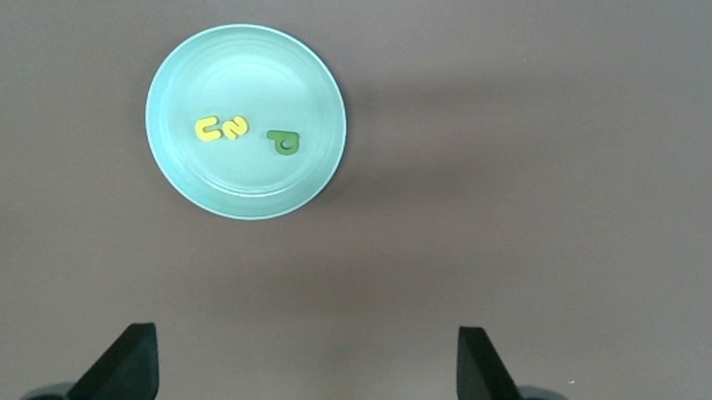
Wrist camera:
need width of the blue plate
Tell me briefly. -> About 0.199 m, judging by the image.
